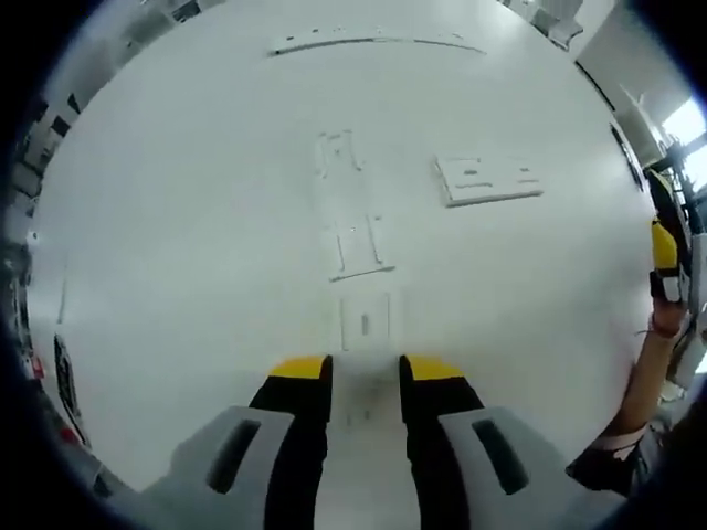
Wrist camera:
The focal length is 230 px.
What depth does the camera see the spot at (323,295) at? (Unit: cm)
12.4 centimeters
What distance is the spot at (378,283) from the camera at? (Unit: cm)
12.6 centimeters
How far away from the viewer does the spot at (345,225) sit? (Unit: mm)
131 millimeters
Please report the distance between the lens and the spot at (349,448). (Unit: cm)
10.6 centimeters
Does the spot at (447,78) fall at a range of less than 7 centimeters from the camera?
No
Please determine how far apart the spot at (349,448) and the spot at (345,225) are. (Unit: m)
0.134 meters
